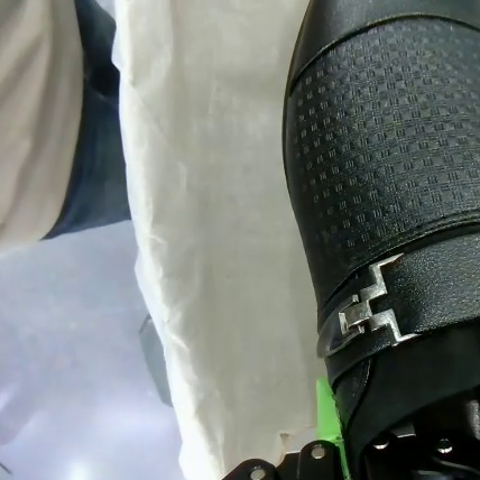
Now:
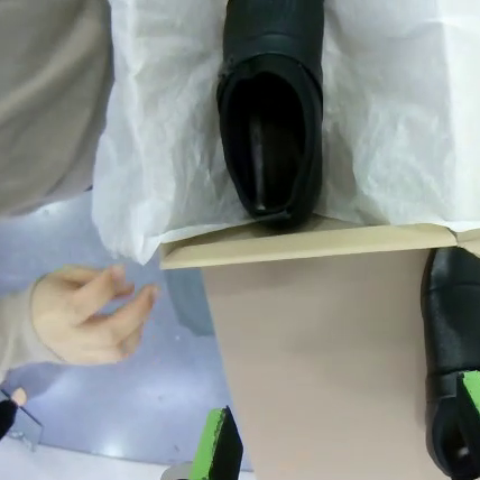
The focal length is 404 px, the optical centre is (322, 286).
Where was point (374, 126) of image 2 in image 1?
out of view
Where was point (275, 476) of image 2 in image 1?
out of view
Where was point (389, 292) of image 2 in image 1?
hidden
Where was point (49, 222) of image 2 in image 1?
[8, 269]
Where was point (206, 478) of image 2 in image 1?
on the gripper
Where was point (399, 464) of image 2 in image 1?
out of view
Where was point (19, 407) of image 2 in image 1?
out of view
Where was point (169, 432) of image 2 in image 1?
out of view
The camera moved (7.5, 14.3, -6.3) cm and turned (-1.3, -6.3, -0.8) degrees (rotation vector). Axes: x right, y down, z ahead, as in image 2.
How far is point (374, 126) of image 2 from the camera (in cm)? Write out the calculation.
In image 1: out of view, so can't triangulate
Depth by eye ≈ 26.5 cm
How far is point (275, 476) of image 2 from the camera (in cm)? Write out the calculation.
In image 1: out of view, so can't triangulate
Depth by eye ≈ 50.6 cm
